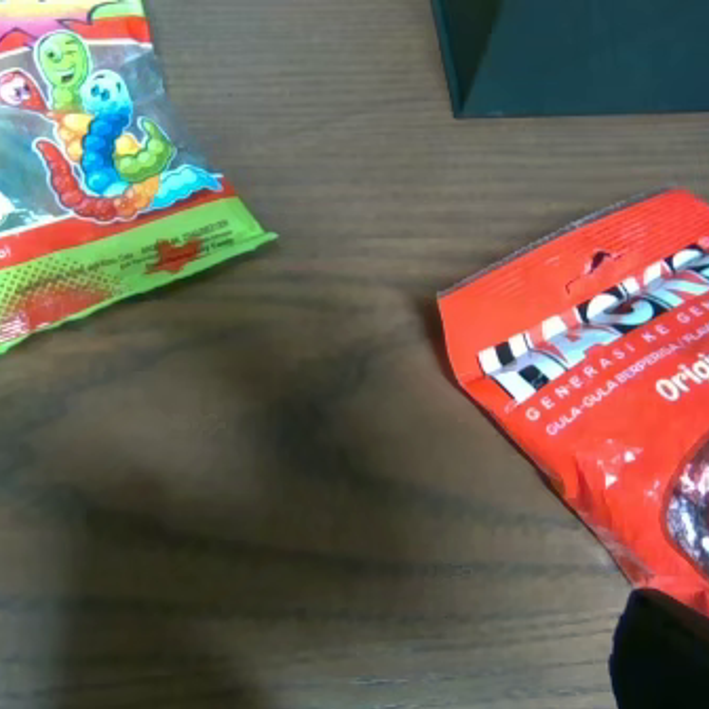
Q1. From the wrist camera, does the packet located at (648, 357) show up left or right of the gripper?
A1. right

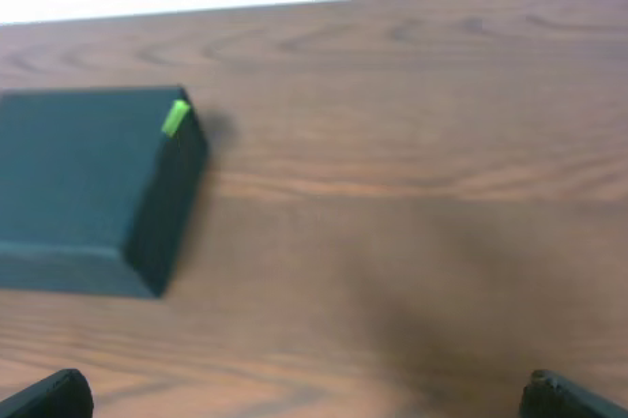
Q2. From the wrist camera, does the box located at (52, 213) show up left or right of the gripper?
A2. left

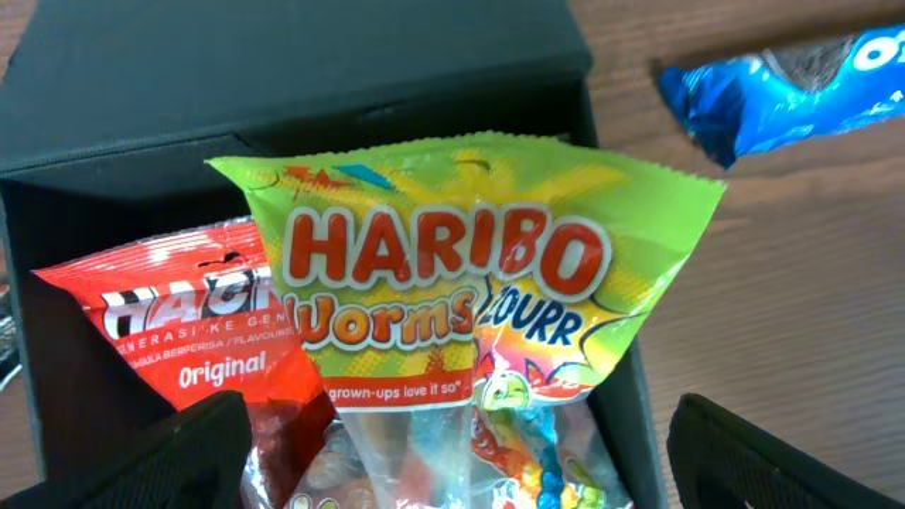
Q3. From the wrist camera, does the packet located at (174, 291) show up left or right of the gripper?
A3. left

